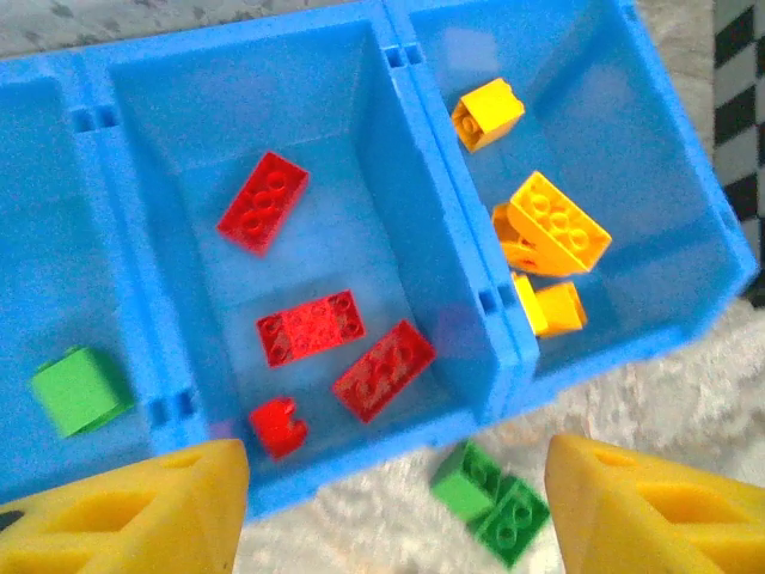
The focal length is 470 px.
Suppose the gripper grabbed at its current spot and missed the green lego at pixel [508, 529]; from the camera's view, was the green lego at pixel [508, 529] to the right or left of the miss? Right
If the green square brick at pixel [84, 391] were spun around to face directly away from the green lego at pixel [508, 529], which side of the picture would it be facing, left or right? Left
